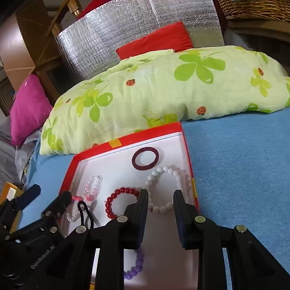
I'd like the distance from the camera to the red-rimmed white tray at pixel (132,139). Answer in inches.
about 10.6 inches

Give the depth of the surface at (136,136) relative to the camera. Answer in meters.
about 0.264 meters

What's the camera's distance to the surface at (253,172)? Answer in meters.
about 0.148 meters

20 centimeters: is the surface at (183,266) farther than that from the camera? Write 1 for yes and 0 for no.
0

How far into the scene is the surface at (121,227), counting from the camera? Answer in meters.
about 0.068 meters

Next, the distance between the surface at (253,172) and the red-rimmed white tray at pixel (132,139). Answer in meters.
about 0.221 meters

